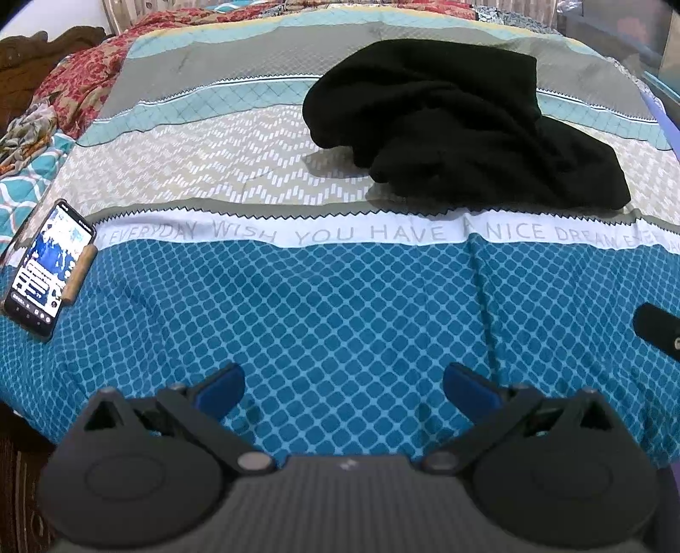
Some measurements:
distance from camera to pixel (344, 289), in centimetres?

21.4 centimetres

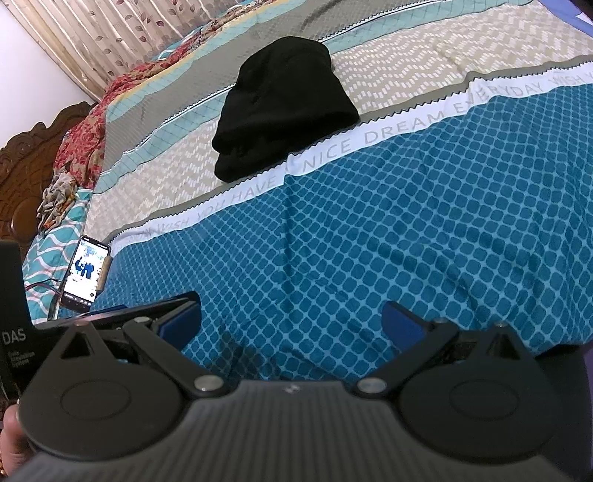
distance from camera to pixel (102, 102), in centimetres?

92.1 centimetres

